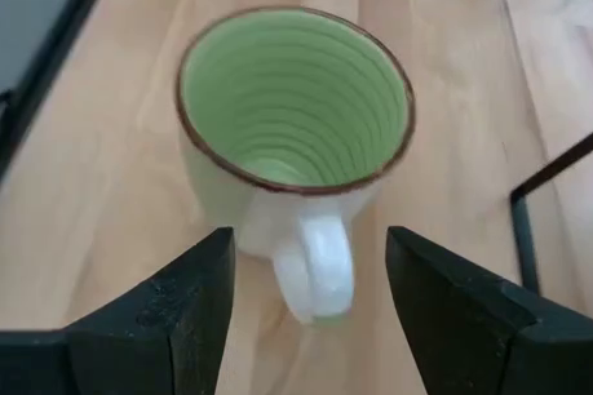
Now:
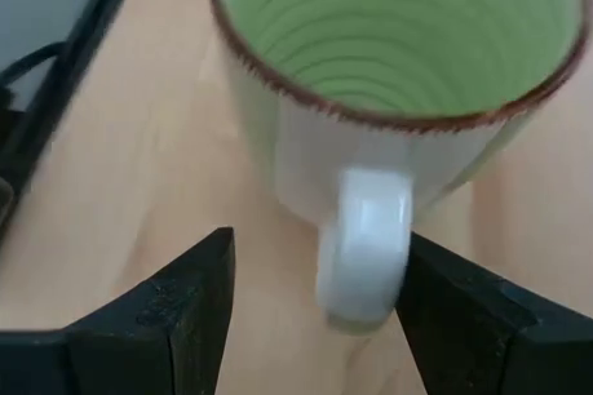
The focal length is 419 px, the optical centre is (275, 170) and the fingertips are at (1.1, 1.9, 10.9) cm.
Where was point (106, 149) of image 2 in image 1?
[56, 184]
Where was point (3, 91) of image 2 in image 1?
out of view
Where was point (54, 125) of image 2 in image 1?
[9, 164]
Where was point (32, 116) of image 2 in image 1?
out of view
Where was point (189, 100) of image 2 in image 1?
[129, 142]
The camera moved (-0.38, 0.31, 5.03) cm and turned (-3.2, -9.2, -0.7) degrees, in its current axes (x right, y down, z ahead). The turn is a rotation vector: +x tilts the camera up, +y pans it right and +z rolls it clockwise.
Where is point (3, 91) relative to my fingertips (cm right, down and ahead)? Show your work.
Match in image 1: out of view, so can't triangulate
Depth ≈ 18.0 cm
Right of the camera = (x - centre x) · depth / focal length = (3 - 275) · 18.0 / 419 = -11.7 cm
Down from the camera = (y - centre y) · depth / focal length = (91 - 170) · 18.0 / 419 = -3.4 cm
Offset = (right, down, depth) - fingertips = (-11.7, -3.4, 18.0) - (1.1, 1.9, 10.9) = (-12.8, -5.3, 7.1) cm
Between the fingers? no
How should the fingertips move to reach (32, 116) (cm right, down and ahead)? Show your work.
Match in image 1: out of view, so can't triangulate
Depth ≈ 20.0 cm
Right of the camera = (x - centre x) · depth / focal length = (32 - 275) · 20.0 / 419 = -11.6 cm
Down from the camera = (y - centre y) · depth / focal length = (116 - 170) · 20.0 / 419 = -2.6 cm
Offset = (right, down, depth) - fingertips = (-11.6, -2.6, 20.0) - (1.1, 1.9, 10.9) = (-12.7, -4.5, 9.1) cm
Between the fingers? no
